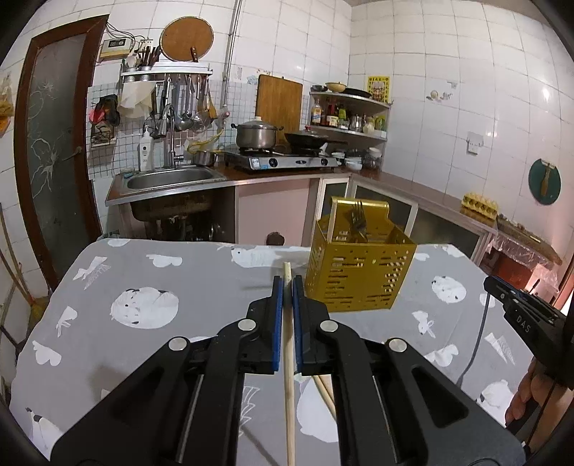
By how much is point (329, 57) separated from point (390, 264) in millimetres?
2208

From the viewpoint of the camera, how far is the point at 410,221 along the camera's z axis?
4.149 ft

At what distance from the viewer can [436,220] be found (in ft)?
3.756

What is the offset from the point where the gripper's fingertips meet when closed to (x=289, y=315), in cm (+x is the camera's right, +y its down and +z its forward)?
(0.2, 1.3, -1.7)

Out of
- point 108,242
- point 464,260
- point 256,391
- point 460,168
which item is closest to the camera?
point 256,391

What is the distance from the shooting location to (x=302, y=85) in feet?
5.377

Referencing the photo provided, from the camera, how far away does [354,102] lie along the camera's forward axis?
1.698 metres

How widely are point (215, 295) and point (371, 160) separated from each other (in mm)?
1888

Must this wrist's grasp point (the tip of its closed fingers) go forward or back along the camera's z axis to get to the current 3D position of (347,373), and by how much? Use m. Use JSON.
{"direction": "back", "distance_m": 0.081}

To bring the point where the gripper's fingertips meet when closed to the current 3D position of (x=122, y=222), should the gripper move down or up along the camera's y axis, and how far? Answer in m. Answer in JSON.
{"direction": "up", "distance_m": 0.059}

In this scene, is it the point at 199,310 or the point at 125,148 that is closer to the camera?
the point at 199,310

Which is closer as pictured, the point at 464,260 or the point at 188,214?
the point at 464,260

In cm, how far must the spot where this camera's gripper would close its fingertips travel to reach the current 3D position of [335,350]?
7.0

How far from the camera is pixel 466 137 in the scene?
120.4 cm

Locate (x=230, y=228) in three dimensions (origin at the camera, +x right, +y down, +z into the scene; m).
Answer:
(-0.304, 0.001, 1.170)

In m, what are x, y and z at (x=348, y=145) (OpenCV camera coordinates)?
(0.608, -0.819, 2.035)

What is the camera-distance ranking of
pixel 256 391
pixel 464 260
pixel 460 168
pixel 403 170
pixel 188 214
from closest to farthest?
pixel 256 391 < pixel 464 260 < pixel 188 214 < pixel 460 168 < pixel 403 170

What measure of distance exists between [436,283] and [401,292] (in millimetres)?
112

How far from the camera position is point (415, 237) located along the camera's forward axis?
1289 mm

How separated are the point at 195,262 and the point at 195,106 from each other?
122.0 cm

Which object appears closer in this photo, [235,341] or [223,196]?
[235,341]

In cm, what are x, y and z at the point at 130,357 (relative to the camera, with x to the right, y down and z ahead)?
(-20.2, 16.7, 19.4)

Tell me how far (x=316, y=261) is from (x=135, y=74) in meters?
1.373

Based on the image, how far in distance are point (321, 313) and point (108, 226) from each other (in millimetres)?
1588

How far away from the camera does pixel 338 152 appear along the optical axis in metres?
2.055

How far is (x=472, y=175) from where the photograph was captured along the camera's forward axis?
124.7 cm

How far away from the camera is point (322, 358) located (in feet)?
0.202
